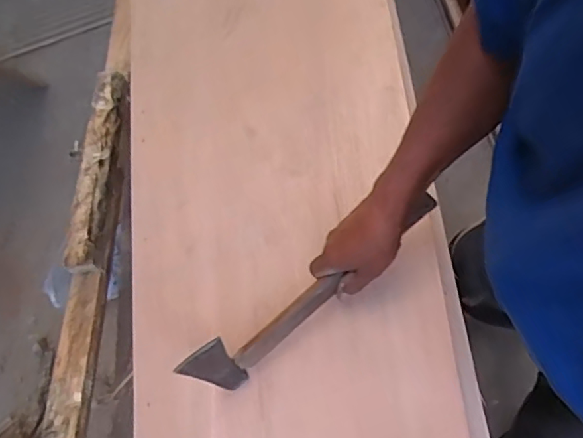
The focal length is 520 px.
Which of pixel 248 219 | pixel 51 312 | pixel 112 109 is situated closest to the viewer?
pixel 248 219

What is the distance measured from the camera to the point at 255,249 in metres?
0.689

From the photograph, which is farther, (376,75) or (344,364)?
(376,75)

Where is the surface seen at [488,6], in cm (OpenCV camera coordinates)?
(14.7, -15.8, 38.9)

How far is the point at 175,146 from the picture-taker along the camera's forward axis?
74.7cm

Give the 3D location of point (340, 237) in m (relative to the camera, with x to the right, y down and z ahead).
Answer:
(0.055, 0.020, 0.582)

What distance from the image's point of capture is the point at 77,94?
1.647 meters

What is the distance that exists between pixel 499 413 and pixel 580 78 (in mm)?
1104

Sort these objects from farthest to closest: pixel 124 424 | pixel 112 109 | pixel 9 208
pixel 9 208 > pixel 124 424 > pixel 112 109

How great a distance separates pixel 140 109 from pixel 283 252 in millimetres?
321

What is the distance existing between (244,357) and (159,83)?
442 mm

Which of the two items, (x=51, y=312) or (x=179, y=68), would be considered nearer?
(x=179, y=68)

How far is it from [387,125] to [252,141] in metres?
0.188

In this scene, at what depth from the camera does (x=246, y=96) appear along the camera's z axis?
2.505 ft

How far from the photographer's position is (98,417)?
1.321 m

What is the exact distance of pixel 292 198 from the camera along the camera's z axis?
0.690 meters

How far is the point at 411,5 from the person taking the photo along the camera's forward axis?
5.015 ft

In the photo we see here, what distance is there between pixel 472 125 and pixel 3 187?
1.524m

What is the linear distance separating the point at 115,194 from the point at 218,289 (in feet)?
1.507

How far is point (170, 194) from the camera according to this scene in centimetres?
73.2

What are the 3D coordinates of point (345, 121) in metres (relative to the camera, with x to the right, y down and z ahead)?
(0.075, -0.135, 0.725)

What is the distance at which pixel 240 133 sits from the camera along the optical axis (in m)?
0.741

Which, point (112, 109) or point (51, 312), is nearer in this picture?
point (112, 109)
